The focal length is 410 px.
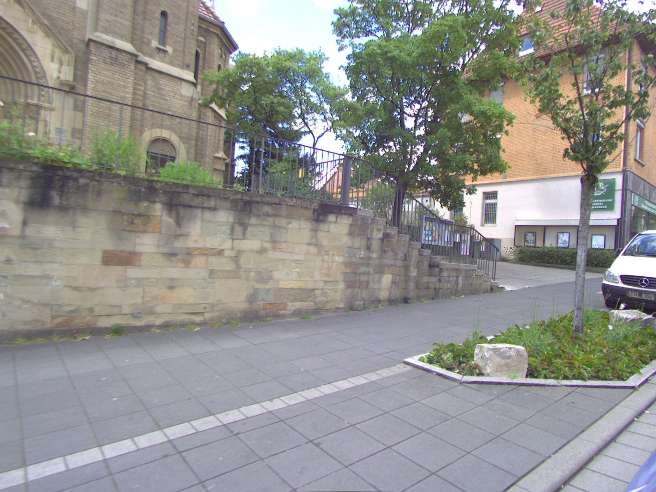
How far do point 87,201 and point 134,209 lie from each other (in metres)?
0.55

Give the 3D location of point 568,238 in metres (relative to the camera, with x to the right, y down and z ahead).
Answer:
(12.23, -0.36, 20.14)

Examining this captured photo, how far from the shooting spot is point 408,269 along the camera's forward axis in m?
8.75

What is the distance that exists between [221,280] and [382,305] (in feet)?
11.1

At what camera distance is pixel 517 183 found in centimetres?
2261

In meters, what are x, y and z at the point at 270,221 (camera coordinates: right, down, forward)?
(-0.94, -0.38, 6.75)

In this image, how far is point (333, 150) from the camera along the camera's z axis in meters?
7.65

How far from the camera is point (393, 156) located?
607 inches

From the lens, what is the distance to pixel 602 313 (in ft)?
24.2

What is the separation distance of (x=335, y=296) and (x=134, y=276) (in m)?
3.36

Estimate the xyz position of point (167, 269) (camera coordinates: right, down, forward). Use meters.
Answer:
(-2.32, 0.33, 6.01)

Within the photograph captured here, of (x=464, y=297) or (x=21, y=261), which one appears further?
(x=464, y=297)

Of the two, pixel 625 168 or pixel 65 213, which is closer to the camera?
pixel 65 213

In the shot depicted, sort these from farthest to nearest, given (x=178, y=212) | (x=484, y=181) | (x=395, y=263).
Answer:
(x=484, y=181), (x=395, y=263), (x=178, y=212)

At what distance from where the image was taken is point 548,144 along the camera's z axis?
842 inches

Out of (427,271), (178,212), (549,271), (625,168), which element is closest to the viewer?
(178,212)

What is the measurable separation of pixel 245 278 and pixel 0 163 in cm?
335

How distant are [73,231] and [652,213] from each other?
25411 millimetres

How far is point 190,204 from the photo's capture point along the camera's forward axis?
612cm

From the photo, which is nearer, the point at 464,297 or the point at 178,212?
the point at 178,212

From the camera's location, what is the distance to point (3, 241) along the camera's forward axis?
509 cm

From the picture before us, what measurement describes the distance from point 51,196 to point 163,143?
9.40 meters

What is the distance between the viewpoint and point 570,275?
15836 mm
